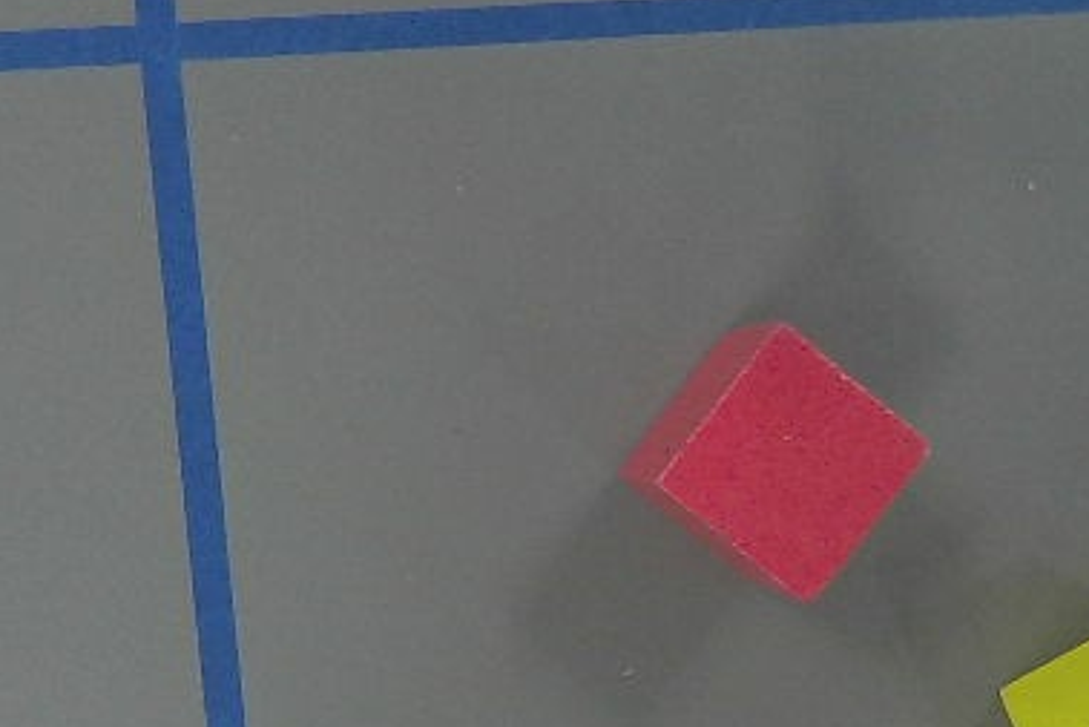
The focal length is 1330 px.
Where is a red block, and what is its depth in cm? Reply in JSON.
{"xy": [777, 458], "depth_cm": 32.3}
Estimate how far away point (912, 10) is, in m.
0.374
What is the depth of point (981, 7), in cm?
37.6
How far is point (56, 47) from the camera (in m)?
0.344
